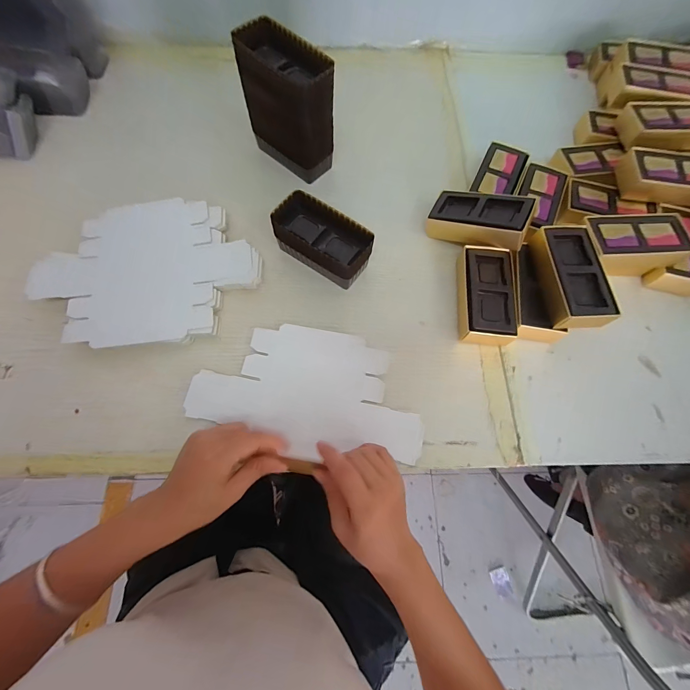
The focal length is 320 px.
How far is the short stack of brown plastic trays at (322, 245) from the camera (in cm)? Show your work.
Opposite edges: (273, 209), (366, 266)
Actual span ~ 13.1 cm
Apparent span = sqrt((366 - 273)**2 + (266 - 209)**2) = 109 px
Distance from the camera = focal length * actual span / apparent span = 320 * 13.1 / 109 = 38.5 cm
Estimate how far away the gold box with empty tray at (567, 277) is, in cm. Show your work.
Opposite edges: (555, 226), (588, 327)
Actual span ~ 11.7 cm
Apparent span = sqrt((588 - 555)**2 + (327 - 226)**2) = 106 px
Distance from the camera = focal length * actual span / apparent span = 320 * 11.7 / 106 = 35.3 cm
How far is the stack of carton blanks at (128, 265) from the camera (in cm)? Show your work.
Opposite edges: (25, 287), (261, 265)
Actual span ~ 28.2 cm
Apparent span = sqrt((261 - 25)**2 + (287 - 265)**2) = 237 px
Distance from the camera = focal length * actual span / apparent span = 320 * 28.2 / 237 = 38.1 cm
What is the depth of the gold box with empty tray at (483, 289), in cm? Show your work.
Opposite edges: (487, 247), (489, 345)
Actual span ~ 11.5 cm
Apparent span = sqrt((489 - 487)**2 + (345 - 247)**2) = 98 px
Distance from the camera = focal length * actual span / apparent span = 320 * 11.5 / 98 = 37.6 cm
